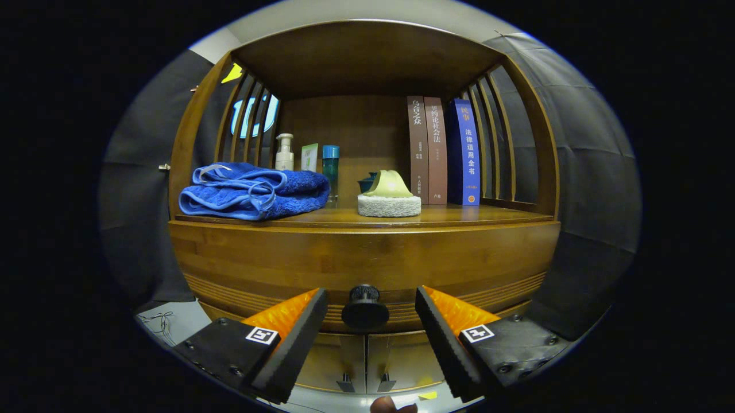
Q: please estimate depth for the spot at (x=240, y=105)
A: From where the picture was taken, the spot at (x=240, y=105) is about 26.7 cm away.
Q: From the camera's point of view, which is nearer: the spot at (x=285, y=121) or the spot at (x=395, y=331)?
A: Comparing the spot at (x=285, y=121) and the spot at (x=395, y=331), the smaller distance from the camera belongs to the spot at (x=395, y=331).
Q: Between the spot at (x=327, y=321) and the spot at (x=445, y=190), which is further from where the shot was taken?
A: Of the spot at (x=445, y=190) and the spot at (x=327, y=321), the more distant from the viewpoint is the spot at (x=445, y=190).
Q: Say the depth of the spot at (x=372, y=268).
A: From where the picture was taken, the spot at (x=372, y=268) is about 15.6 cm away.
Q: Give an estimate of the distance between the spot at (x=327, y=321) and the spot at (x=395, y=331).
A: The direct distance between the spot at (x=327, y=321) and the spot at (x=395, y=331) works out to 7.0 cm.
